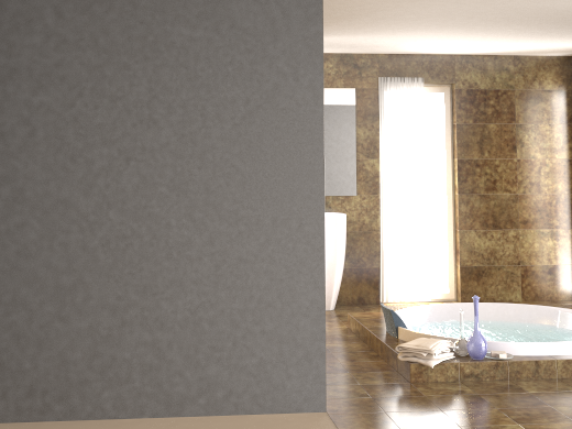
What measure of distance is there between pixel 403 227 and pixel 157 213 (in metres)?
4.57

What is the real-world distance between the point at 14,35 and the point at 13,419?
215cm

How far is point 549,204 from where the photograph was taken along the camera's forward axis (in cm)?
996

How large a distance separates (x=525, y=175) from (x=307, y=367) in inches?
193

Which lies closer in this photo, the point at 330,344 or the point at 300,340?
the point at 300,340

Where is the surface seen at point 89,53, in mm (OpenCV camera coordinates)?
(-1155, -938, 5497)

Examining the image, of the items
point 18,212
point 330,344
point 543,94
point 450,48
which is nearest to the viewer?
point 18,212

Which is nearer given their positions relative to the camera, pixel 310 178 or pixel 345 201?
pixel 310 178

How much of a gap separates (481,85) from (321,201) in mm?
4604

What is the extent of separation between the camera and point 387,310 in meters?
7.41

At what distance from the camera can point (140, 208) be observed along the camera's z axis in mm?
5596

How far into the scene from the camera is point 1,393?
5.56 metres

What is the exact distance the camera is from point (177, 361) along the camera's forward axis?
568cm

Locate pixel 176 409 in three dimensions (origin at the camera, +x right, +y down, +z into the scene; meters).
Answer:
(-0.63, 1.08, 5.70)

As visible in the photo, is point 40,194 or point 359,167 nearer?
point 40,194

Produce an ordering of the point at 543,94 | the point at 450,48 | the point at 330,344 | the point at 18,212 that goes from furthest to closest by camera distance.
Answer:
the point at 543,94, the point at 450,48, the point at 330,344, the point at 18,212

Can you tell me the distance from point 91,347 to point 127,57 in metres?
1.66

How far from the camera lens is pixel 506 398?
242 inches

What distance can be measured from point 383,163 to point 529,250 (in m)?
1.75

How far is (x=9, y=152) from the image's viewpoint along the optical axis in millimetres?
5473

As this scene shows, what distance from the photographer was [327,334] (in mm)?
8171

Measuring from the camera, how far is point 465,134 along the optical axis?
9795 mm

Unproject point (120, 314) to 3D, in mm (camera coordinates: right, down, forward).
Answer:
(-948, 552, 5621)
